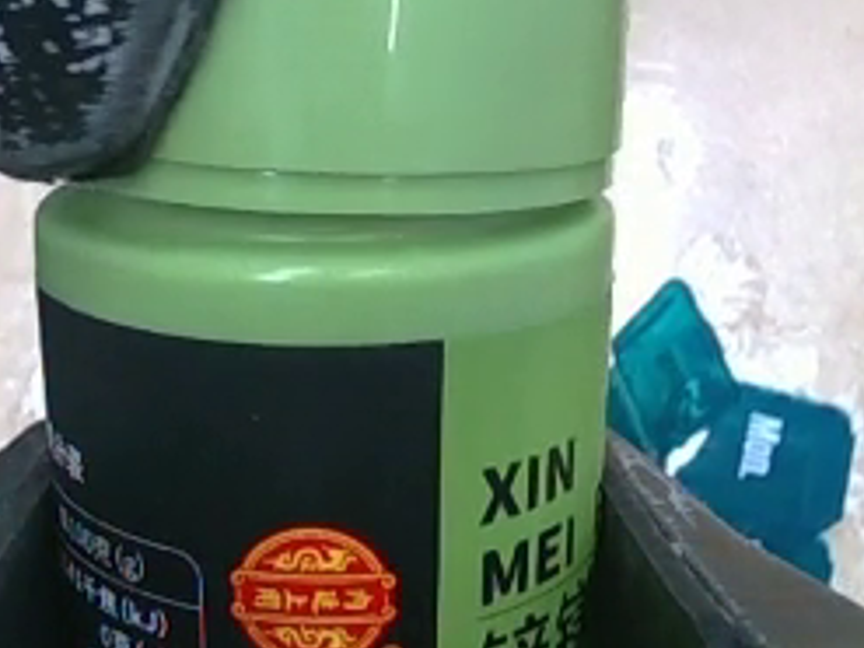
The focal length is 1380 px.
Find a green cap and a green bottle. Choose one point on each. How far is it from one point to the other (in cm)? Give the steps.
Green cap: at (369, 78), depth ≈ 9.2 cm
Green bottle: at (323, 331), depth ≈ 9.7 cm
Gap in the image plane ≈ 1.7 cm
Depth gap = 9.7 − 9.2 = 0.5 cm
Distance = √(gap in the image plane² + depth gap²) = √(1.7² + 0.5²) = 1.8 cm
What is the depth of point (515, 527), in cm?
10.6
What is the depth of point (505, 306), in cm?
10.0
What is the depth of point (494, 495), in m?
0.10
